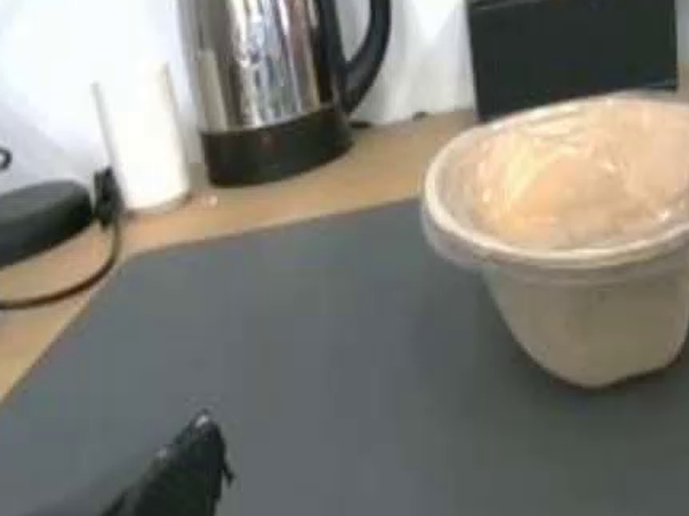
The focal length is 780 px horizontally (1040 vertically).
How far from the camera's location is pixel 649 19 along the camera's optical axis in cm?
70.7

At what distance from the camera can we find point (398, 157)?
2.422ft

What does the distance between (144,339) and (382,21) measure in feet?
1.324

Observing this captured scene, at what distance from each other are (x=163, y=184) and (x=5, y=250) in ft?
0.444

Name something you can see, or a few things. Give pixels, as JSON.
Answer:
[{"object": "bowl", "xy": [592, 227]}]

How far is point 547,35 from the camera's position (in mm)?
720

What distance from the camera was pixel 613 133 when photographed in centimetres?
41.2

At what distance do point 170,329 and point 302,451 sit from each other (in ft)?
0.590

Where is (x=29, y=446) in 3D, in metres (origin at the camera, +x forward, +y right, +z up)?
(0.400, -0.149, -0.070)

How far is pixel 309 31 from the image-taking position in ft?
2.496

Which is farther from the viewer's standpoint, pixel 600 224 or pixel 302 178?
pixel 302 178

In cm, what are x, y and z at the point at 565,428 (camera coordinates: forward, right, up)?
(29.5, 8.7, -5.1)

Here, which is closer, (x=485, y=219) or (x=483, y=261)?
(x=483, y=261)

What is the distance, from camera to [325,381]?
0.383 metres

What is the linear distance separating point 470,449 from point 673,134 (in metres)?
0.178

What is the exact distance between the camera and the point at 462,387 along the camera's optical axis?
1.126ft

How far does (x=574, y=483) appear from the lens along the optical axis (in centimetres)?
26.3
